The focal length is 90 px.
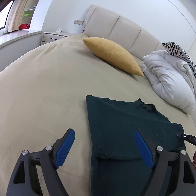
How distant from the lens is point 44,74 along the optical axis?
9.75 inches

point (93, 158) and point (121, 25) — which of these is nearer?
point (93, 158)

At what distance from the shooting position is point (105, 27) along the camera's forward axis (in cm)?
130.2

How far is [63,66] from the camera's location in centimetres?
32.4

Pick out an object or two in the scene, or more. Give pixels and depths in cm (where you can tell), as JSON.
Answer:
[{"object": "white duvet", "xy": [170, 81], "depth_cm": 47.6}, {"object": "dark teal knitted sweater", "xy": [118, 128], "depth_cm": 20.9}, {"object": "zebra-print cloth", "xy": [184, 58]}, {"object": "mustard cushion", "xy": [112, 55], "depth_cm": 50.0}, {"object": "nightstand", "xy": [54, 36], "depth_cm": 109.9}, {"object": "beige bed sheet", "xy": [36, 98], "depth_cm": 18.2}]

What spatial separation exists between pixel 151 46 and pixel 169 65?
115.4cm

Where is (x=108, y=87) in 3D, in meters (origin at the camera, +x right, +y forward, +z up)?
(0.040, 0.345, 0.040)

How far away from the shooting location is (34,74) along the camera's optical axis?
0.231 m

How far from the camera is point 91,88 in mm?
297

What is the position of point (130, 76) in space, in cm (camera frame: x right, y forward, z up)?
(21.3, 57.6, 14.5)

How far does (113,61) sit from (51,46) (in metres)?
0.384

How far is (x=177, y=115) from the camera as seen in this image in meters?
0.506

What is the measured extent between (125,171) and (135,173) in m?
0.025

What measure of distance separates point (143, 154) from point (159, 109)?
0.456 meters

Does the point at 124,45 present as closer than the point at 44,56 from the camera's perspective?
No

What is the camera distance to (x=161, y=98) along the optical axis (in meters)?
0.562

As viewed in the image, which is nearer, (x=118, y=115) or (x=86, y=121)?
(x=86, y=121)

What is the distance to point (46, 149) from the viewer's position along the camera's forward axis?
0.066 meters
